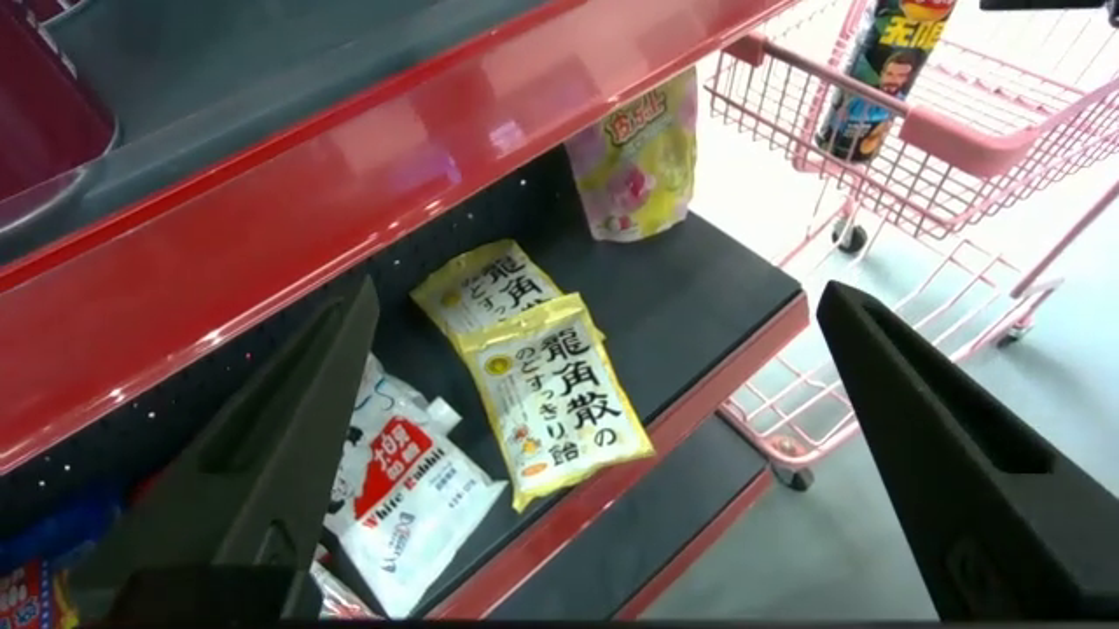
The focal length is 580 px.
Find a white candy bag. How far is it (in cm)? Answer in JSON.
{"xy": [413, 495], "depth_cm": 48.7}
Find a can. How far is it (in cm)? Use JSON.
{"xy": [848, 124], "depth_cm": 55.5}
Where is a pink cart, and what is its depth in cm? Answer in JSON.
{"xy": [1046, 69], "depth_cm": 66.5}
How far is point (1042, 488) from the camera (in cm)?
7.4
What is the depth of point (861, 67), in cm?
52.4
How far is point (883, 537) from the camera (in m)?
0.947
